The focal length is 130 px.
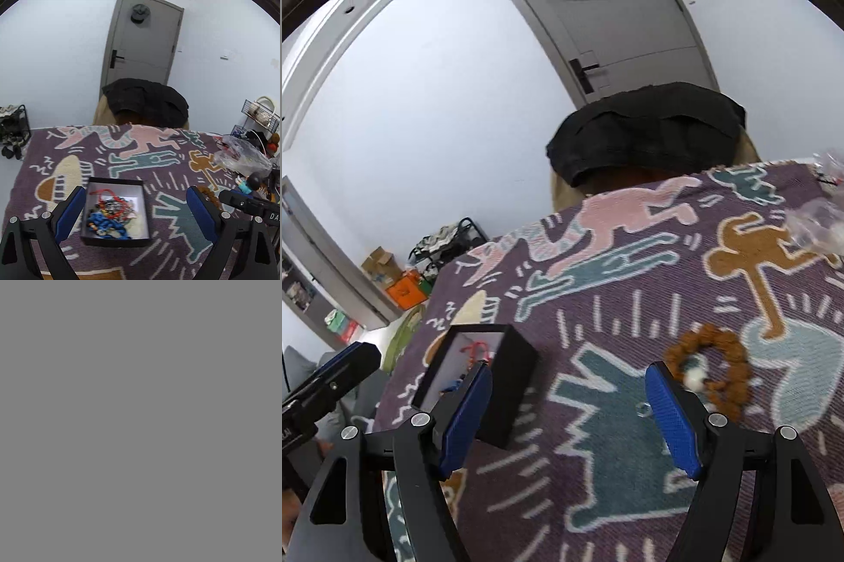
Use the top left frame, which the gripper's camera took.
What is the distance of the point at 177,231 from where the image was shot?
0.215 metres

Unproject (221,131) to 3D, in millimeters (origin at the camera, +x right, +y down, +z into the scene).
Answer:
(700, -84, 978)

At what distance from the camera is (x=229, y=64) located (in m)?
0.803

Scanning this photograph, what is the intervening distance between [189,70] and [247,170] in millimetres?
1319

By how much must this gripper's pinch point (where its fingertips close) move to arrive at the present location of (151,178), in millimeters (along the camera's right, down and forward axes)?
(36, 55, 205)

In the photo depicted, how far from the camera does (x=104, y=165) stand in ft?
1.105

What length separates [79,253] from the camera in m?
0.143

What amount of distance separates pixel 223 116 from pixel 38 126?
7.097ft

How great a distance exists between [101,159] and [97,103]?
1435 mm

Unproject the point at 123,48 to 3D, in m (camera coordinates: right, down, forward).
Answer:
(-0.183, -1.101, 1.297)

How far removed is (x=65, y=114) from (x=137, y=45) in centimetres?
127.2

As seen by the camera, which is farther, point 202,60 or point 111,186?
point 202,60

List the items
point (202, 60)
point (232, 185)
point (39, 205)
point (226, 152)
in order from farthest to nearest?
point (202, 60)
point (226, 152)
point (232, 185)
point (39, 205)

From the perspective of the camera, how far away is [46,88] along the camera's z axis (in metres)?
1.228

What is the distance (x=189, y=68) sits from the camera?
1.291 m

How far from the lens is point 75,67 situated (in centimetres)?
125.0

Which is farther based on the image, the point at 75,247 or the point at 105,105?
the point at 105,105

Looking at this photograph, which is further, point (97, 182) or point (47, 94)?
point (47, 94)

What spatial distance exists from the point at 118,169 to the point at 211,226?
0.962ft

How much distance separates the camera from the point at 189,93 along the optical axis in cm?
133.7

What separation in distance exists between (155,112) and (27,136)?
67.52 inches

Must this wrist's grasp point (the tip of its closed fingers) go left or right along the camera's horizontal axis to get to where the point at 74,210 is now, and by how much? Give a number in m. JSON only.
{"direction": "left", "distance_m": 0.044}

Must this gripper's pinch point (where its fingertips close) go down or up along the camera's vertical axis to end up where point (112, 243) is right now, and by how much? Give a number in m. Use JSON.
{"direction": "down", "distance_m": 0.109}

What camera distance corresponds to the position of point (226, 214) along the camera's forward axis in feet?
0.208

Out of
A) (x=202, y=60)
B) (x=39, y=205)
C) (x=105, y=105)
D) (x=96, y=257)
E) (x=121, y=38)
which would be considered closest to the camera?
(x=96, y=257)

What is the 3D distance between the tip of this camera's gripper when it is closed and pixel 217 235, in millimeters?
91

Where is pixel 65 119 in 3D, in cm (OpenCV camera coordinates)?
(-99.8, -28.9, 156.0)
